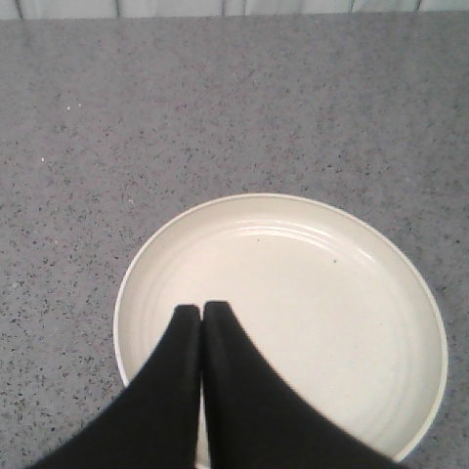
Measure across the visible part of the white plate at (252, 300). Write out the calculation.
Actual size ≈ 19.6 cm
Endpoints: (129, 266), (447, 356)
Size in pixels = √((447 - 129)² + (356 - 266)²) = 330 px
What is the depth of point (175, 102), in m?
0.49
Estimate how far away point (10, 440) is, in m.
0.28
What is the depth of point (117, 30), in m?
0.59
